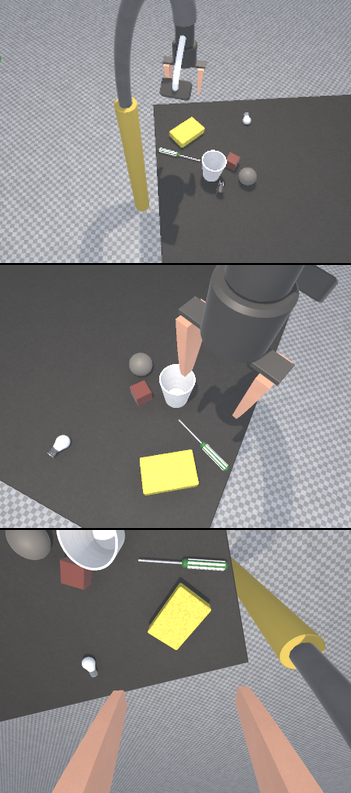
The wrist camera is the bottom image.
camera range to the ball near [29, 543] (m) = 0.30
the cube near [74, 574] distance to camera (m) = 0.33
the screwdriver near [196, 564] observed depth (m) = 0.34
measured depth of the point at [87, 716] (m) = 2.09
